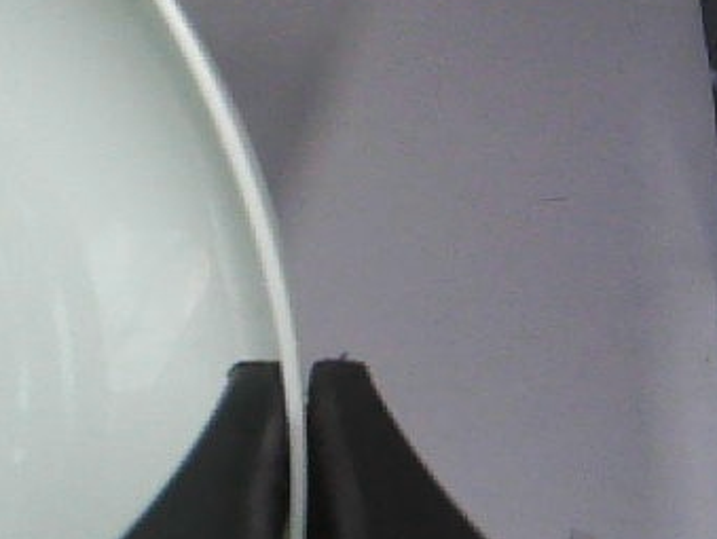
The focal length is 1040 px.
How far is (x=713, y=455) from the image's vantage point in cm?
143.4

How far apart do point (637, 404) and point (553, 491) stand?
0.201 meters

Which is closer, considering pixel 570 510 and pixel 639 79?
pixel 570 510

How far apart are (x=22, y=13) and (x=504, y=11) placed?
7.336ft

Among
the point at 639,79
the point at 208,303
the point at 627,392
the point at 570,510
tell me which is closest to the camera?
the point at 208,303

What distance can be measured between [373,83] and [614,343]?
75.6 centimetres

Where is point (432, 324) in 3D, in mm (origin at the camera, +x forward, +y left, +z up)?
(1576, -108, -81)

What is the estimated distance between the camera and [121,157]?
0.448ft

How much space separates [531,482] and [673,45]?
3.887ft

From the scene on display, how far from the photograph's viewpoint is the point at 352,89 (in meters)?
2.027

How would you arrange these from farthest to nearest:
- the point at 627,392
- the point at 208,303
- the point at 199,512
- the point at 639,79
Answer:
the point at 639,79 > the point at 627,392 > the point at 208,303 > the point at 199,512

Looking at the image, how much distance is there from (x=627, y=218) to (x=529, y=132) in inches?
10.71

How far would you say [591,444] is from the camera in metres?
1.434

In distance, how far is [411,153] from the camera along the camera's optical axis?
6.180 feet

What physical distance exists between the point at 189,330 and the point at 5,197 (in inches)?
1.27

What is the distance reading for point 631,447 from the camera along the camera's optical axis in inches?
56.49

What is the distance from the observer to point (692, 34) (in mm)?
2228

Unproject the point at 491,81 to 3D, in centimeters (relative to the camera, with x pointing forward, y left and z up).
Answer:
(207.2, -26.4, 37.6)

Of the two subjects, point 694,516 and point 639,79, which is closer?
point 694,516

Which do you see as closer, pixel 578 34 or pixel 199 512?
pixel 199 512

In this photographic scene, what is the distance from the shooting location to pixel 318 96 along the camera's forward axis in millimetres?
2004

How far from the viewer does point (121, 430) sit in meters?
0.142

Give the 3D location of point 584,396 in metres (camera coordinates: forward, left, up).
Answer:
(1.497, -0.312, -0.174)
